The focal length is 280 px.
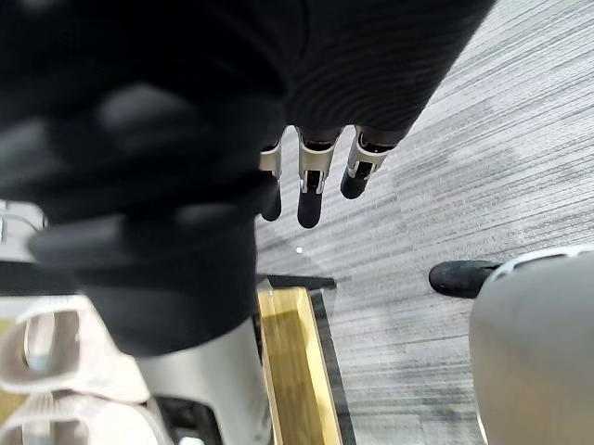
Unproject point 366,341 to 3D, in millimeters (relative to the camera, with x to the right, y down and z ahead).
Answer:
(160, 219, 568)

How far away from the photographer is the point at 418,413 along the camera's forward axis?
0.507 m

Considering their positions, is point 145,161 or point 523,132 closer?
point 145,161

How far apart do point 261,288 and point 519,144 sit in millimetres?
508

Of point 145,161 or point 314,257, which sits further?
point 314,257

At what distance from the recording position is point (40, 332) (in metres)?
0.260

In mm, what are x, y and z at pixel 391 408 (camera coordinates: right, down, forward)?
(198, 332, 531)

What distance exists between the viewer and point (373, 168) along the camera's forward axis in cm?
14.7

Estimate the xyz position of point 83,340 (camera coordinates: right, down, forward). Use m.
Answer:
(-0.191, 0.099, 0.261)

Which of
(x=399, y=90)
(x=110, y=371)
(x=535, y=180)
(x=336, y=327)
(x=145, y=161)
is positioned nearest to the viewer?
(x=145, y=161)

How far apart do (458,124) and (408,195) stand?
6.28 inches

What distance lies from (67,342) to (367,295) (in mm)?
488

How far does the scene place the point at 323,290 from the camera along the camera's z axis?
63.1cm

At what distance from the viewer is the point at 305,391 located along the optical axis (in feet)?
1.698

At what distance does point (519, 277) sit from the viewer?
0.423 feet

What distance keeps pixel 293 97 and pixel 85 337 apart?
30.0 cm

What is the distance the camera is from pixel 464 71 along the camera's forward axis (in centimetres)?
54.1

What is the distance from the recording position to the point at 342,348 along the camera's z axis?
0.592 metres

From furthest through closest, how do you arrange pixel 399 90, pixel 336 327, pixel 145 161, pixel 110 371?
1. pixel 336 327
2. pixel 110 371
3. pixel 399 90
4. pixel 145 161

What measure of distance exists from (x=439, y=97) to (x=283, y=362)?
0.614 metres

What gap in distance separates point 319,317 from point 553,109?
57.7 centimetres

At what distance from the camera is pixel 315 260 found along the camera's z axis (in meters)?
0.650

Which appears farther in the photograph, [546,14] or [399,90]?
[546,14]
